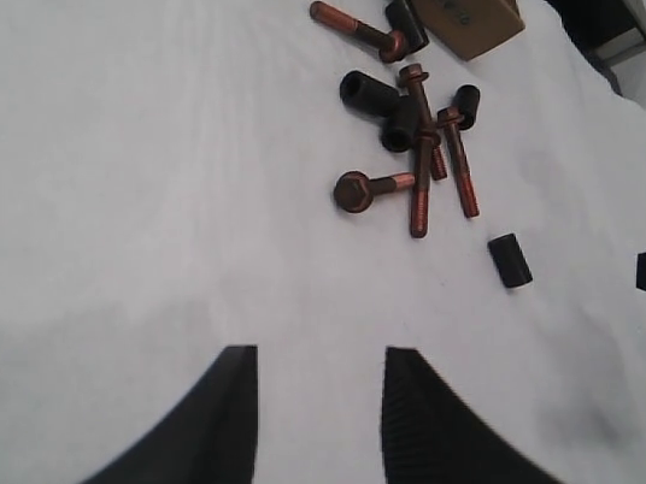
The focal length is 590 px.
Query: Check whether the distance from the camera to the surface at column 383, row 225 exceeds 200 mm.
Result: Yes
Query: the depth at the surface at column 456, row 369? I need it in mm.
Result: 321 mm
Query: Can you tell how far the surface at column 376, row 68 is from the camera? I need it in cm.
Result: 36.5 cm
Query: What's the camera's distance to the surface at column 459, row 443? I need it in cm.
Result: 8.2 cm
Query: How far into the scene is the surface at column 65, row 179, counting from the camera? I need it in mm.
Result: 189 mm
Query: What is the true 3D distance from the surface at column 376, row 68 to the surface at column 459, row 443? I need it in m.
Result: 0.314 m
